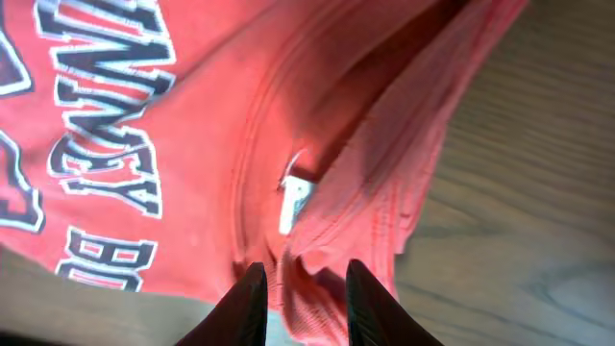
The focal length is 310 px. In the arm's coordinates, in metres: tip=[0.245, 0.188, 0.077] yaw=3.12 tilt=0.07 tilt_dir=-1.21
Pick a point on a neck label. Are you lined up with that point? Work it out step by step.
Neck label: pixel (291, 204)
Spot straight below the gripper: (309, 186)
Error right in the image ≈ -0.010 m
Error up in the image ≈ -0.010 m
Image right, in the arm's axes = (cos(yaw), sin(yaw)) = (cos(3.12), sin(3.12)) = (-1.000, 0.022)
Image up, in the arm's axes = (-sin(yaw), cos(yaw)) = (-0.022, -1.000)
Move = error right × image right + error up × image up = -0.010 × (-1.000, 0.022) + (-0.010) × (-0.022, -1.000) = (0.010, 0.010) m
Target = tip + move = (0.245, 0.188) + (0.010, 0.010) = (0.255, 0.198) m
Length of the move = √(0.010² + 0.010²) = 0.014 m
Lined up (within 0.02 m)? 0.014 < 0.02, so yes
